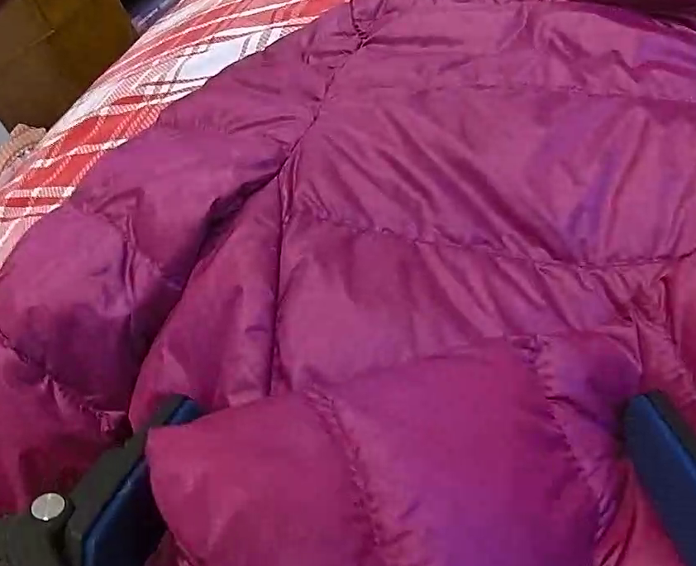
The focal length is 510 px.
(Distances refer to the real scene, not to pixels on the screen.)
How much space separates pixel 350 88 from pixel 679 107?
104 mm

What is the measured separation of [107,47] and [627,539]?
5.626 feet

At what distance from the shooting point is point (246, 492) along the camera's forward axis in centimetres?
7.1

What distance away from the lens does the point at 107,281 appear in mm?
121

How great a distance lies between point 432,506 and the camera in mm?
70

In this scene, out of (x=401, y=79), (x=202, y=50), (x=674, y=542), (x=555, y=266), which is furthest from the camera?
(x=202, y=50)

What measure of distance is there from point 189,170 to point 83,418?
0.073 metres

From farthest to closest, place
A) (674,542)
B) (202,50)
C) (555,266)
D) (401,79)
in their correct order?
1. (202,50)
2. (401,79)
3. (555,266)
4. (674,542)

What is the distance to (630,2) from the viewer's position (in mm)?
159

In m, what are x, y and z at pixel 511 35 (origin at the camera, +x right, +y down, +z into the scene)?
(0.056, -0.087, 0.159)

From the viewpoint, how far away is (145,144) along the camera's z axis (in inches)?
6.13

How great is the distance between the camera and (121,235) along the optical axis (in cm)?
12.8

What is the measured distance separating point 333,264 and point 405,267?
1.6cm

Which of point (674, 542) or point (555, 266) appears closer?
point (674, 542)

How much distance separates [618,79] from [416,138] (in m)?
0.072

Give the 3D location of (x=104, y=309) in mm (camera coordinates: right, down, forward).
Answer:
(-62, 7, 119)

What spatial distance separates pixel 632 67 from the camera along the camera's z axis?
0.449 feet

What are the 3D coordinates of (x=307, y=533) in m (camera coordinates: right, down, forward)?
(-0.007, 0.036, 0.068)

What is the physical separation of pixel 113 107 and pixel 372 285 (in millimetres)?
322

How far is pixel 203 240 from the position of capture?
0.126m

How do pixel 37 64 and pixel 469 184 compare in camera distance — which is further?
pixel 37 64

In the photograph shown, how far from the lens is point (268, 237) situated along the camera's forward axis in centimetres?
12.2
